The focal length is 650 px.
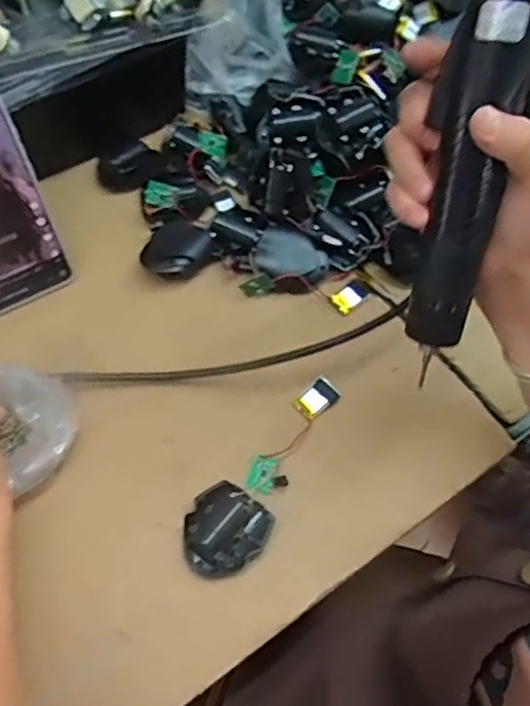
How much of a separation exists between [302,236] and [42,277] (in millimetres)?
213

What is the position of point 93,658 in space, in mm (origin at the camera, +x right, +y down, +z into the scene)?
(-105, 188, 391)

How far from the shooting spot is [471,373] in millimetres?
519

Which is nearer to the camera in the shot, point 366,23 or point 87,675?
point 87,675

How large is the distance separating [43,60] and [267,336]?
265 mm

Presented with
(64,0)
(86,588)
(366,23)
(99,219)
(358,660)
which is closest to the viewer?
(358,660)

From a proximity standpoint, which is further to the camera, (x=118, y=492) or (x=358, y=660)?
(x=118, y=492)

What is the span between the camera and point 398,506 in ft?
1.523

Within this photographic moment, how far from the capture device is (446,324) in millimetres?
371

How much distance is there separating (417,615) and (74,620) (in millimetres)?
208

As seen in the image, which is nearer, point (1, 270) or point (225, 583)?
point (225, 583)

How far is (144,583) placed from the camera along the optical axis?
0.416 meters

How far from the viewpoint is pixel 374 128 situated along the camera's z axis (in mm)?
546

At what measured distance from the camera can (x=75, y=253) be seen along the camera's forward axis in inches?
20.39

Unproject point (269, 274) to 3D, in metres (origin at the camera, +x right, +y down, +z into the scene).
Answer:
(0.003, -0.064, 0.527)

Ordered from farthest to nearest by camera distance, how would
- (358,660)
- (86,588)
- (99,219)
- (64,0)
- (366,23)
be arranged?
1. (366,23)
2. (99,219)
3. (64,0)
4. (86,588)
5. (358,660)

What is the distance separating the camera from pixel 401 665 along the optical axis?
33.9 cm

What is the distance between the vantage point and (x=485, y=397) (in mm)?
518

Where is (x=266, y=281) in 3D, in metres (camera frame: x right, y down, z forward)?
(0.001, -0.058, 0.526)

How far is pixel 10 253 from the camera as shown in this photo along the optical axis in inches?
19.26

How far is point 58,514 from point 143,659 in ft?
0.348

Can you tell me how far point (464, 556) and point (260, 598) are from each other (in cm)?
13.3

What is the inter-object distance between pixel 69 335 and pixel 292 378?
18.7cm
